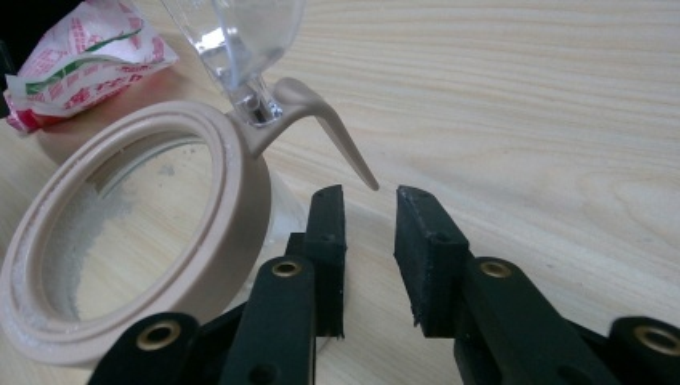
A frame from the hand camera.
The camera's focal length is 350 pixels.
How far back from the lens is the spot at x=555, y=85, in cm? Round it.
18 centimetres

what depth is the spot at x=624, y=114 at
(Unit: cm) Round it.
16 centimetres

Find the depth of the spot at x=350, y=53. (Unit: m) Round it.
0.24 metres

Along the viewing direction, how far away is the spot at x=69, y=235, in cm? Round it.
11 centimetres

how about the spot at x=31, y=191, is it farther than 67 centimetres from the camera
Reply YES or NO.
NO

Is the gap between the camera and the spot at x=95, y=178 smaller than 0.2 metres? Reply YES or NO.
YES

